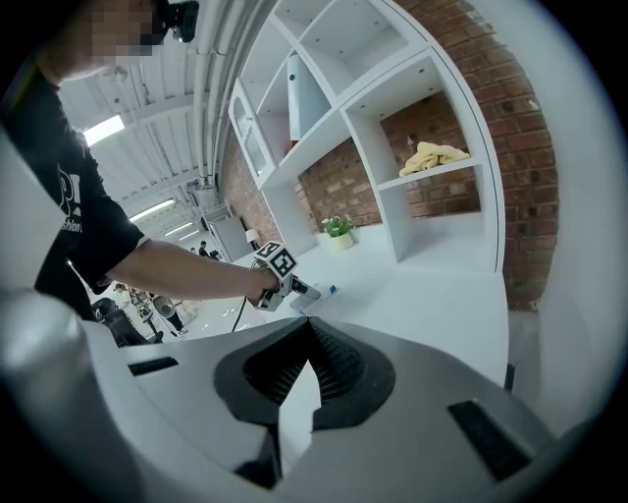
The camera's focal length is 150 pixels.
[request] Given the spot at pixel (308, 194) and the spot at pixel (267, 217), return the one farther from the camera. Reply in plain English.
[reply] I think the spot at pixel (267, 217).
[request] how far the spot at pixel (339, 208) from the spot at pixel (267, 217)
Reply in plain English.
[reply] The distance is about 120.3 cm.
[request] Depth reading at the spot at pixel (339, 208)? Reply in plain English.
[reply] I'd say 90.5 cm.
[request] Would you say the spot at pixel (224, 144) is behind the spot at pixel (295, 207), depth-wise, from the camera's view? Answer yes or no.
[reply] yes
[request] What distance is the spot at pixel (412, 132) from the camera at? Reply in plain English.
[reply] About 42.1 cm from the camera.
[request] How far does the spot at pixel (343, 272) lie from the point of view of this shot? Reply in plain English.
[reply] Depth: 54.9 cm.
